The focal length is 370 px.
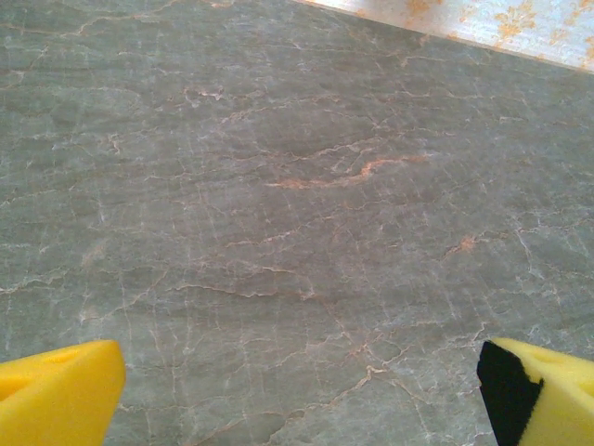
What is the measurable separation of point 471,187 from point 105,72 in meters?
0.377

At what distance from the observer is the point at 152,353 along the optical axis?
230mm

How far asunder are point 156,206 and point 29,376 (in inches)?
8.90

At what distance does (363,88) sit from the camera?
41.5 centimetres

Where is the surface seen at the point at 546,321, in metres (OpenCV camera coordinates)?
(0.211, 0.081, 0.300)

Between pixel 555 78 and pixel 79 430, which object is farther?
pixel 555 78

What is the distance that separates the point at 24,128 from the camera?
298 millimetres

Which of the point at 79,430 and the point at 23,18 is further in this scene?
the point at 23,18

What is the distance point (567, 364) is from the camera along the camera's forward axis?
3.01 inches

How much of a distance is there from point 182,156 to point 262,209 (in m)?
0.085

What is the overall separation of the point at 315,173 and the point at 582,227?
281 mm

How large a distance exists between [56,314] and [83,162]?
0.126 meters

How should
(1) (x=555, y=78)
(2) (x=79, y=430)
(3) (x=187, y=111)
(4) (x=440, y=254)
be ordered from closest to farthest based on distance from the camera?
(2) (x=79, y=430) < (4) (x=440, y=254) < (3) (x=187, y=111) < (1) (x=555, y=78)

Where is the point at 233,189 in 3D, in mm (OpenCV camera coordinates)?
(-50, -29, 307)

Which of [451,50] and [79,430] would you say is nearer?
[79,430]

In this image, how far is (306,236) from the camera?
0.298 metres

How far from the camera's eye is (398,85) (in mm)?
432

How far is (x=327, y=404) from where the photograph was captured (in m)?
0.234

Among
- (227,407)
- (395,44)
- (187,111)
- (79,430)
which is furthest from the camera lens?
(395,44)

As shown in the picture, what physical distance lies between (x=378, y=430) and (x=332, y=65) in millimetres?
374

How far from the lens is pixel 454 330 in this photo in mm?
280

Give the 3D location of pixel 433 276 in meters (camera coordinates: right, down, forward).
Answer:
(0.117, 0.044, 0.302)

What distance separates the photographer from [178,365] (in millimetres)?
229
